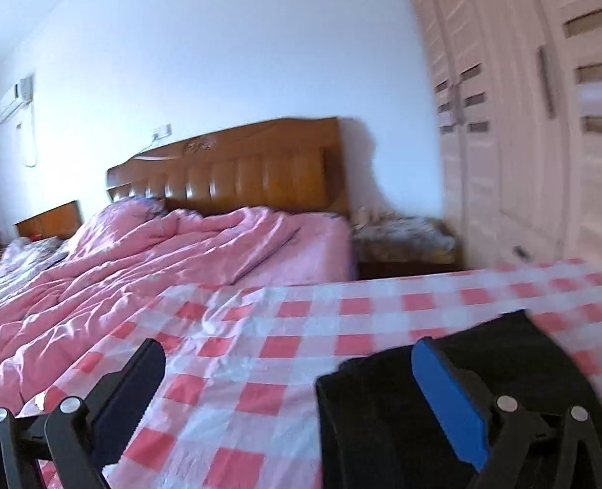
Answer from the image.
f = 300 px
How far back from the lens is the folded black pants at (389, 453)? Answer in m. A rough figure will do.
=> 0.19 metres
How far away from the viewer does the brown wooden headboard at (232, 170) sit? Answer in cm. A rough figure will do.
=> 179 centimetres
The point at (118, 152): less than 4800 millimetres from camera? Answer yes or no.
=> yes
